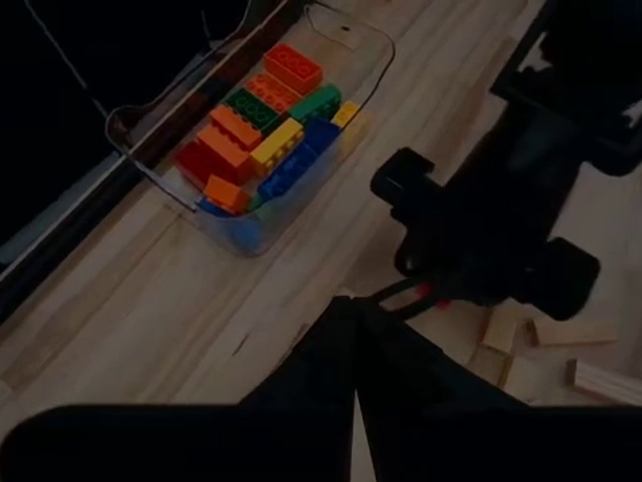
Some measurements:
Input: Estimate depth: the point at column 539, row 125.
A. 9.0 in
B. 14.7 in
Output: A
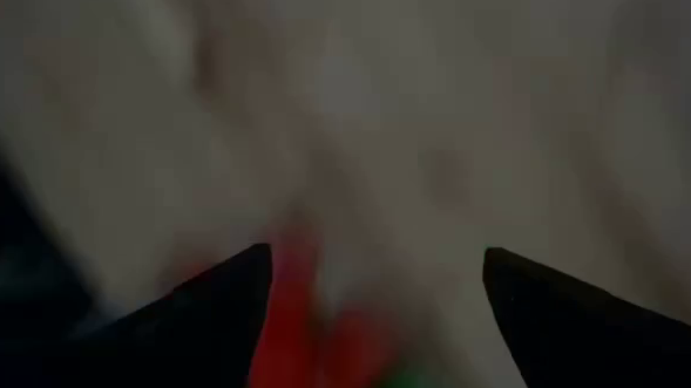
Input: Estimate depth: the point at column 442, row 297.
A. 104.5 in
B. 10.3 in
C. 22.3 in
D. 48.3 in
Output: B
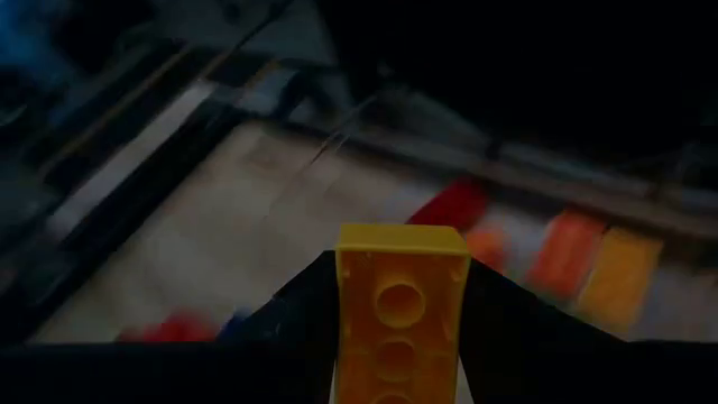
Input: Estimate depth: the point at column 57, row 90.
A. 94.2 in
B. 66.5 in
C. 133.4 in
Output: A
